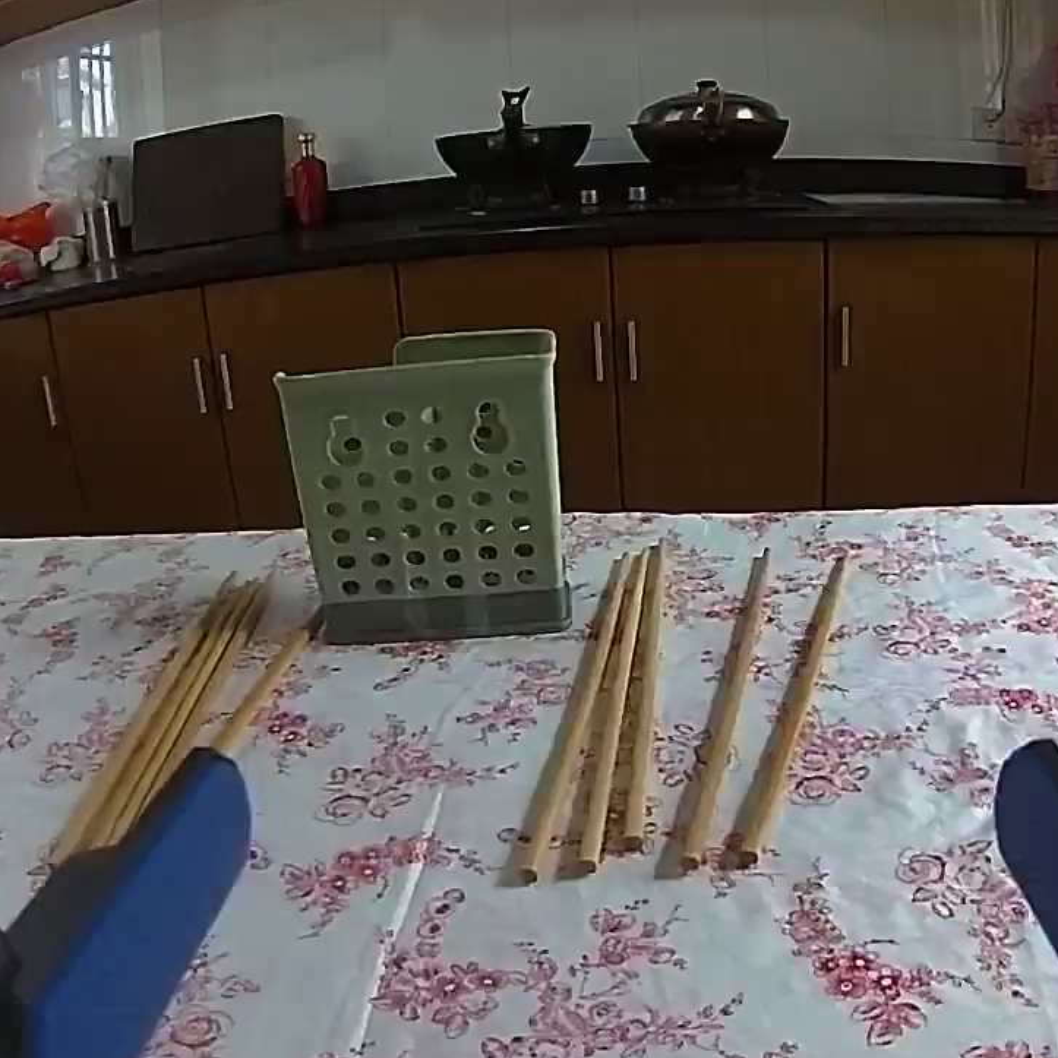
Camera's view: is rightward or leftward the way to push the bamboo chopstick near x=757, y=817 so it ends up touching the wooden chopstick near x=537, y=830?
leftward
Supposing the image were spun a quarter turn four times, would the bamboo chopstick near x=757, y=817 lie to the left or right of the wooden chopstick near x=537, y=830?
right
